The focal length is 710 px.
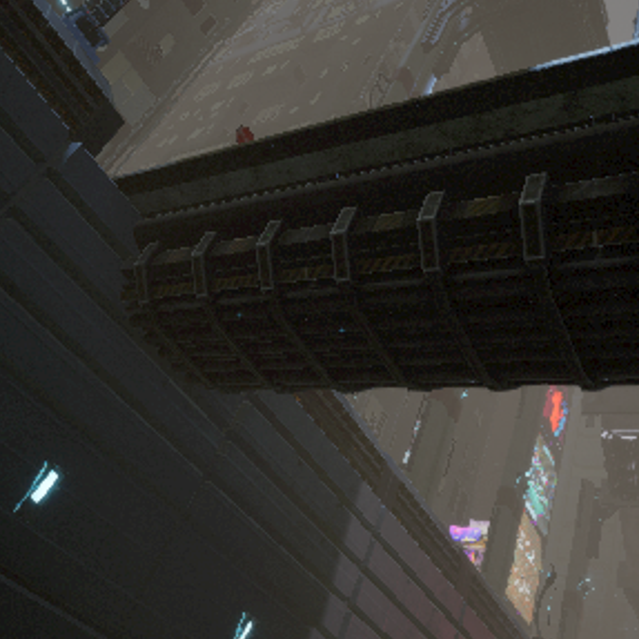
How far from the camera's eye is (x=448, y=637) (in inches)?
839

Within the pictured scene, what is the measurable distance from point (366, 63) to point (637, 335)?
3489cm

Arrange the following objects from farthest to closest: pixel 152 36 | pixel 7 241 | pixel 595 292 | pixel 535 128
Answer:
pixel 152 36 → pixel 7 241 → pixel 535 128 → pixel 595 292

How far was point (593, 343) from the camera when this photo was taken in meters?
8.69

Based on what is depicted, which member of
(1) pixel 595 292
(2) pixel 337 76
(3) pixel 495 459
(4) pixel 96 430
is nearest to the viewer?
(1) pixel 595 292

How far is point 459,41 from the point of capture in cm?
3381

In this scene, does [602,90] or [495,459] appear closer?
[602,90]

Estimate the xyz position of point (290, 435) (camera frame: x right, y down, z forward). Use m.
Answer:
(-0.59, 2.56, 15.97)

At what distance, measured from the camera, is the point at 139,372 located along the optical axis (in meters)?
12.7

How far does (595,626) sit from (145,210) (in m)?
71.7

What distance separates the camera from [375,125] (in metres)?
9.77

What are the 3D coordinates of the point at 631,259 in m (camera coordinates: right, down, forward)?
(3.41, -0.66, 7.56)

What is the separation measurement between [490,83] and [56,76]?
756cm

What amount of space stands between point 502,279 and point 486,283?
8.0 inches

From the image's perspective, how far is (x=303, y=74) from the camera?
46731 millimetres

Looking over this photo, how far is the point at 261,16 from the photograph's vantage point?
5635 cm

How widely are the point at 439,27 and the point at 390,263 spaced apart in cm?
2709

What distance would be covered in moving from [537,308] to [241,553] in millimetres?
8716

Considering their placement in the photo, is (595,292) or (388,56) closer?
(595,292)

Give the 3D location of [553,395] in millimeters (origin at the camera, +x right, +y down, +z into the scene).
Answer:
(20499, 6542, 60995)

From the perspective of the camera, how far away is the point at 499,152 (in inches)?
344

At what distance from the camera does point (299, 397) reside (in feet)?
57.4

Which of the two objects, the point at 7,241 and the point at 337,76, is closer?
the point at 7,241
